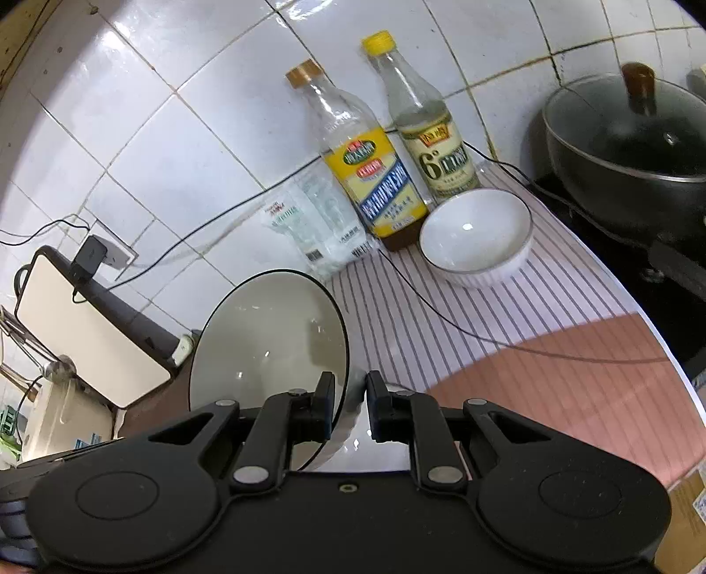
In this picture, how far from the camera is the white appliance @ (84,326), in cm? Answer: 45.8
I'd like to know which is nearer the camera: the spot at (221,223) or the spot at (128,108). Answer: spot at (128,108)
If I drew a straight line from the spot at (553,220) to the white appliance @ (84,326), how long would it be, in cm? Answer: 75.1
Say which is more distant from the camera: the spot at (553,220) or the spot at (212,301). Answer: spot at (212,301)
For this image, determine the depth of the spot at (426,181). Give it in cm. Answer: 39.1
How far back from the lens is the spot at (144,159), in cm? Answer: 34.0
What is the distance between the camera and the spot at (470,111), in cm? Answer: 36.4
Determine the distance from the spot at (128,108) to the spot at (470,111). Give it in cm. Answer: 44.8
